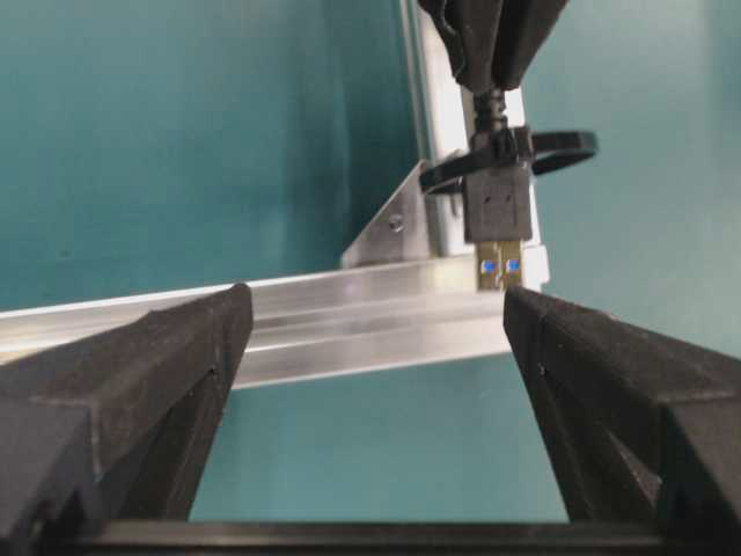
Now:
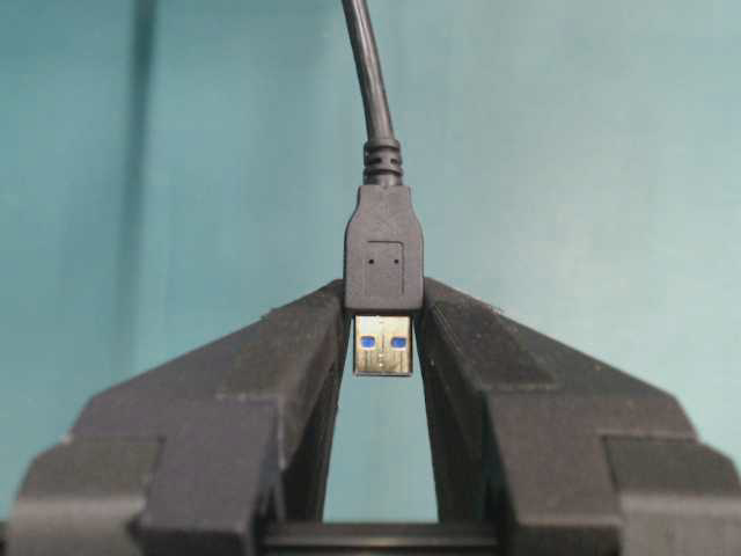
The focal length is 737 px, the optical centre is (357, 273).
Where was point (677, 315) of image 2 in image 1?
out of view
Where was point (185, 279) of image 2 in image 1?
out of view
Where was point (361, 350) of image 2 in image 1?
moved
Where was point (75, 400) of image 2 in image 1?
out of view
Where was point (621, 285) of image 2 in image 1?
out of view
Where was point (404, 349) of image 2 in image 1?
moved
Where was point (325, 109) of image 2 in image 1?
[488, 464]
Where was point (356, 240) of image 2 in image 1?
moved
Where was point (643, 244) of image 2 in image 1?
out of view
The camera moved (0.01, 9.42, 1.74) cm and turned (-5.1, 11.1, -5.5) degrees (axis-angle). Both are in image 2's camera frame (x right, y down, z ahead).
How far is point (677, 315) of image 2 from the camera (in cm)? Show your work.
Same point in image 1: out of view, so can't triangulate
Depth by eye ≈ 27.7 cm
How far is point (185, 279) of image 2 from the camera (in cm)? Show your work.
Same point in image 1: out of view, so can't triangulate
Depth by eye ≈ 22.4 cm
